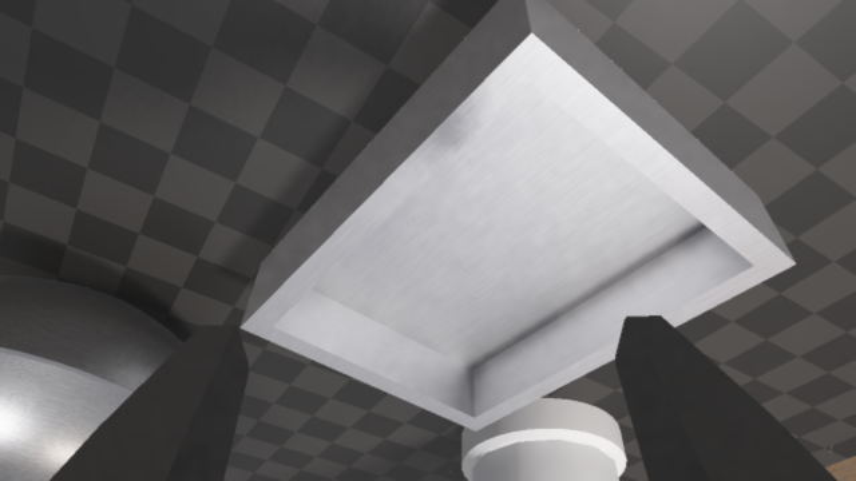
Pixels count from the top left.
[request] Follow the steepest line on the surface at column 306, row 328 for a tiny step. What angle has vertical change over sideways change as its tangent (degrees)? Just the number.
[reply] 90
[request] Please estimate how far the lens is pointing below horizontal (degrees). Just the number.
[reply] 45
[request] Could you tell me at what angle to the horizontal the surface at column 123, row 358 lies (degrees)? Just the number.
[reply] 81
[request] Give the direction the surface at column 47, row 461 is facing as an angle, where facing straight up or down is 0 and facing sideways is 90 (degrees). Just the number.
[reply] 68
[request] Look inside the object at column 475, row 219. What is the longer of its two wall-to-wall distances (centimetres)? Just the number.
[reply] 13
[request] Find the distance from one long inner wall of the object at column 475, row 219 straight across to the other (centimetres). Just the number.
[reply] 10
